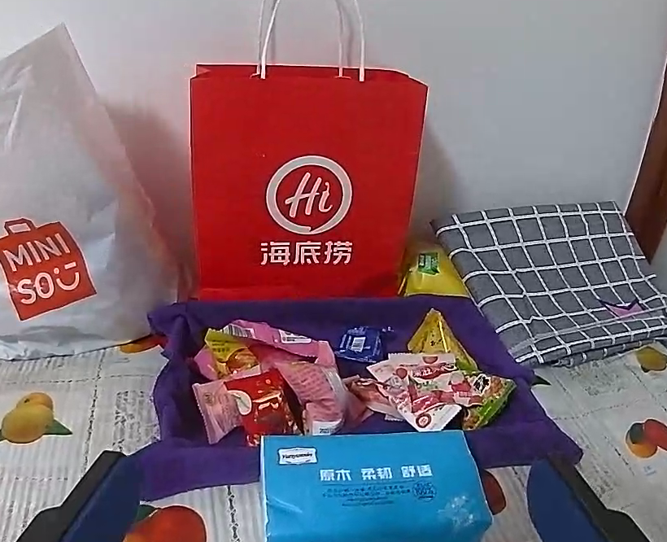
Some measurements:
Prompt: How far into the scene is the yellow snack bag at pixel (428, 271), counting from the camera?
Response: Depth: 59.8 cm.

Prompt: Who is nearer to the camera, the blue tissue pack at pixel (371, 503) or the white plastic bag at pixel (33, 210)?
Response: The blue tissue pack, it seems.

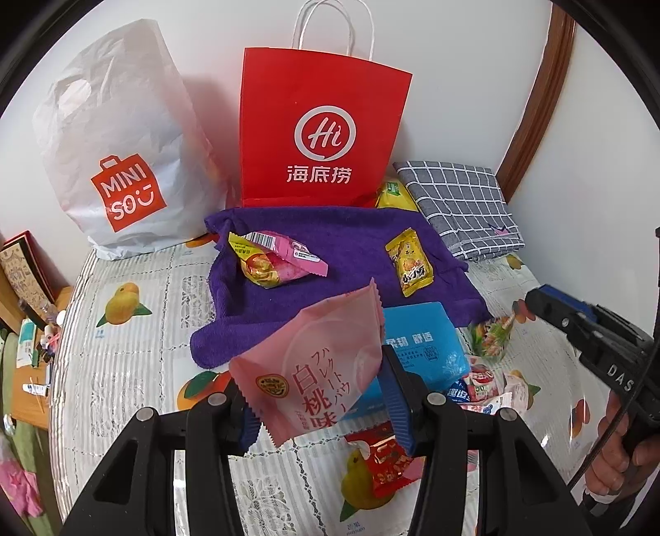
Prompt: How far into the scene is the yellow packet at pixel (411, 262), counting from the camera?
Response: Depth: 32.6 cm.

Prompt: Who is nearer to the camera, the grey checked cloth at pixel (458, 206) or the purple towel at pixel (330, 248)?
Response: The purple towel, it seems.

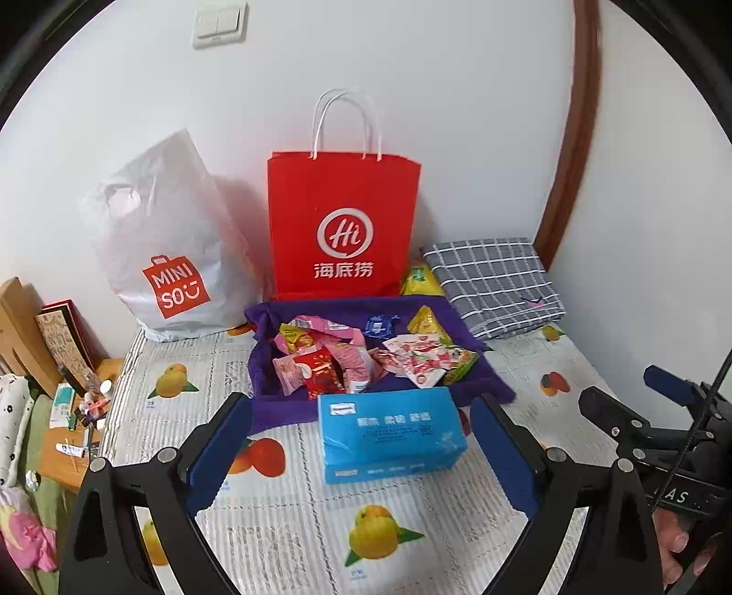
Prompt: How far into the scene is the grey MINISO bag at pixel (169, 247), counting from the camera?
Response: Depth: 30.3 cm.

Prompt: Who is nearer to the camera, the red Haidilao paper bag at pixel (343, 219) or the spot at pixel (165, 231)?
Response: The spot at pixel (165, 231), it seems.

